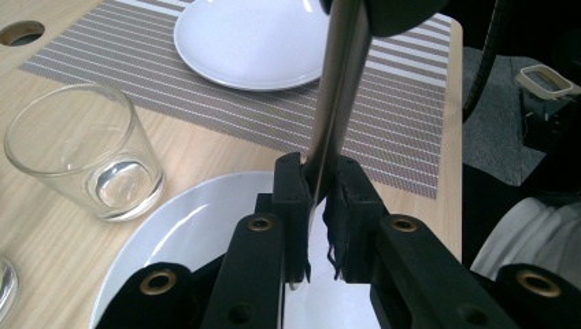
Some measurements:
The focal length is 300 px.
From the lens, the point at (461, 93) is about 34 centimetres away.
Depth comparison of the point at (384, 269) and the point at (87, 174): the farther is the point at (87, 174).
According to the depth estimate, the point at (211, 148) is 28 centimetres from the camera.
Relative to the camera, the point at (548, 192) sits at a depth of 38 centimetres.
